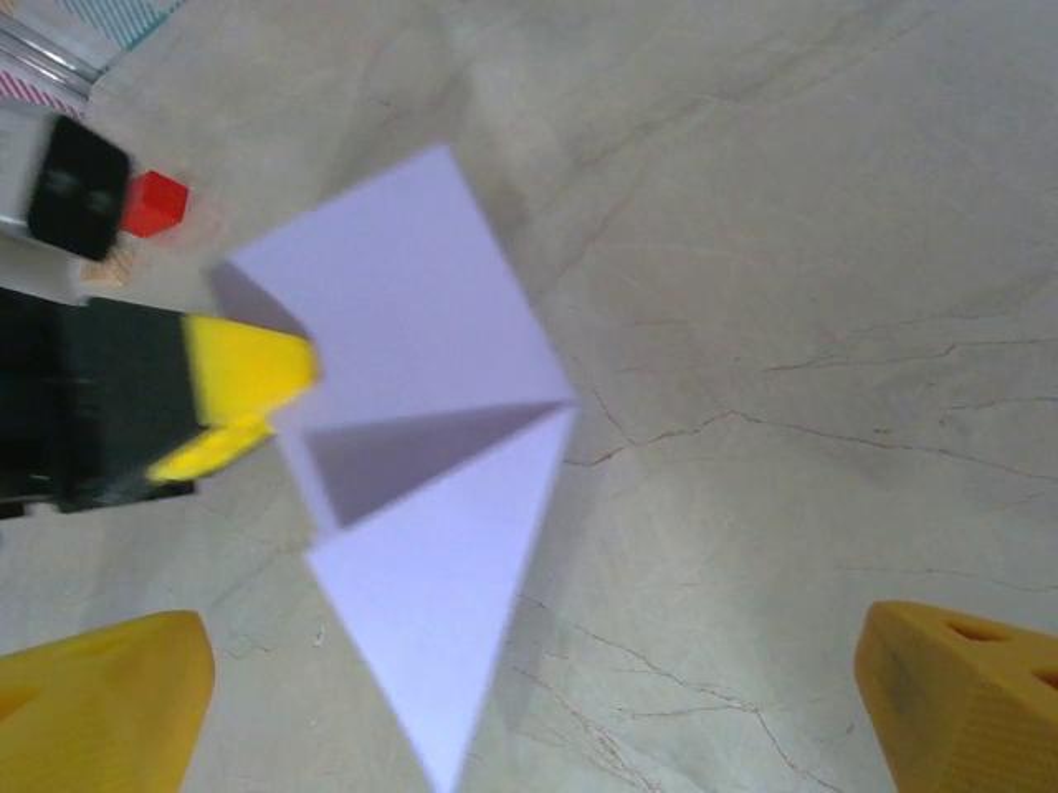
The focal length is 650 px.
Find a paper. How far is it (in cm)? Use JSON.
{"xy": [424, 446], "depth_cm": 20.5}
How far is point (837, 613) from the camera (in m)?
0.175
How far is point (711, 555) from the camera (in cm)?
19.8
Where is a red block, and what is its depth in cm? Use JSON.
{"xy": [156, 205], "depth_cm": 47.2}
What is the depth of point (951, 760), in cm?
7.5
